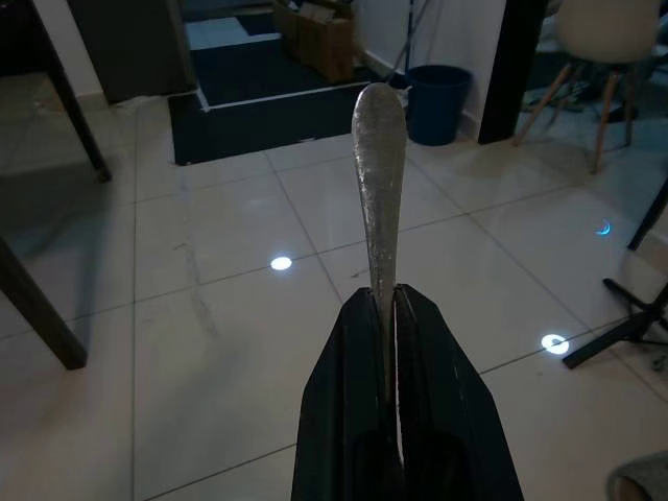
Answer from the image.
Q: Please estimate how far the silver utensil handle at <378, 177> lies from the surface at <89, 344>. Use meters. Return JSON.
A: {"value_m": 1.205}
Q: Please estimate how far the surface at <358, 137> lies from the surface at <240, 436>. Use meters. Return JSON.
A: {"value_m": 0.908}
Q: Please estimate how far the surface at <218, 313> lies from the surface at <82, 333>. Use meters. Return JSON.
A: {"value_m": 0.356}
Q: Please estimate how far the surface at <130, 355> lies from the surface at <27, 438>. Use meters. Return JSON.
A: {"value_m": 0.256}
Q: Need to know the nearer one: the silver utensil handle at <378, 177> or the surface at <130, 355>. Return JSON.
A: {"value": "silver utensil handle at <378, 177>"}
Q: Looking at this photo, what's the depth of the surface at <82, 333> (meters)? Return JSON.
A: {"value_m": 1.122}
